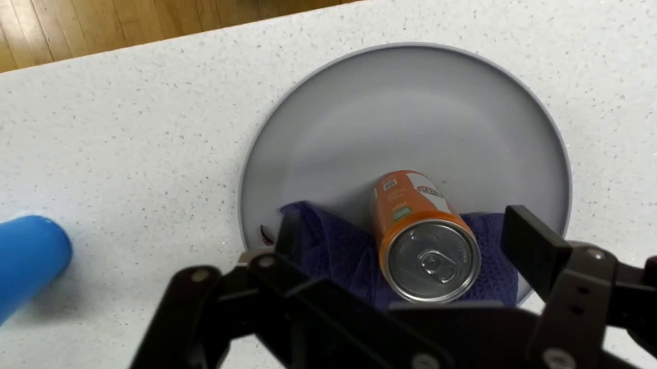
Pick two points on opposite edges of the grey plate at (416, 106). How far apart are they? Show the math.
True size ≈ 23.3 cm
Opposite edges: (251, 149), (559, 135)
Size in the image = √((559 - 251)² + (149 - 135)²) = 308 px
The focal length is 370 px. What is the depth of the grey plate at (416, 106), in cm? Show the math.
Depth = focal length · true size / size in the image = 370 · 23.3 / 308 = 28.0 cm
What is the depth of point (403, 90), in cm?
28.6
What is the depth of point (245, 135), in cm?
30.3
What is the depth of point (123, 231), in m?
0.33
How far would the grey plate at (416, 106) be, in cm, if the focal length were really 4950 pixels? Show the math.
Depth = focal length · true size / size in the image = 4950 · 23.3 / 308 = 374.5 cm
